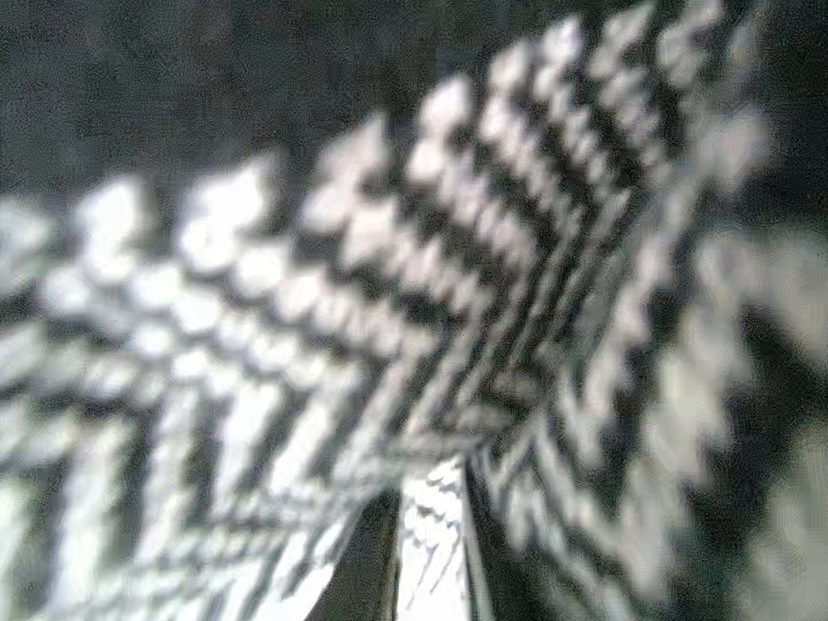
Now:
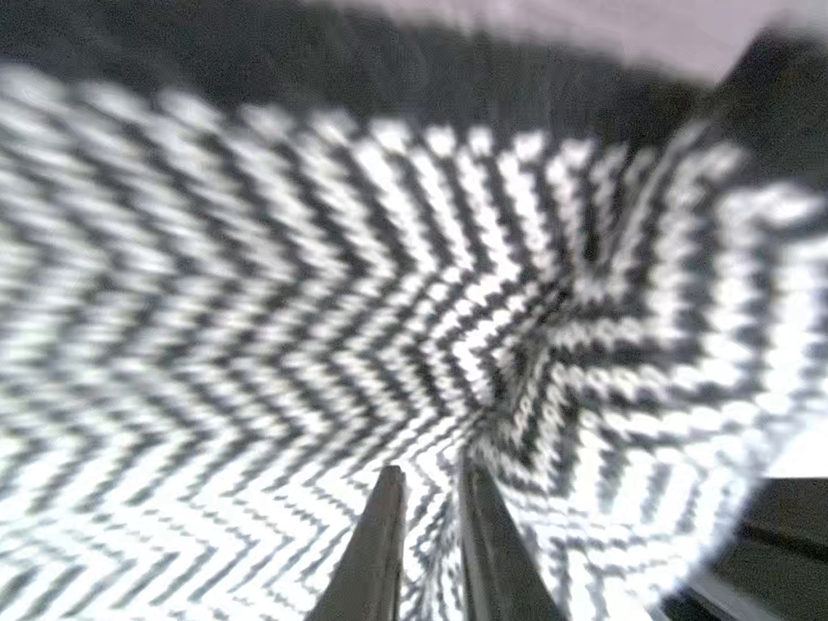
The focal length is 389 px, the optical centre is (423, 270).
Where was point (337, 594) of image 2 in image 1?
moved
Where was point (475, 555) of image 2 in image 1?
moved
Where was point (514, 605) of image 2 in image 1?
on the gripper
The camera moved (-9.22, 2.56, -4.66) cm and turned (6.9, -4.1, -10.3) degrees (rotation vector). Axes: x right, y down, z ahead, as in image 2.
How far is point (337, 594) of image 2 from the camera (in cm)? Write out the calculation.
Same point in image 1: it moved, so can't triangulate
Depth by eye ~ 5.8 cm
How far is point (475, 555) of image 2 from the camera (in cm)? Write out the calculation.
Same point in image 1: it moved, so can't triangulate
Depth by eye ~ 7.2 cm
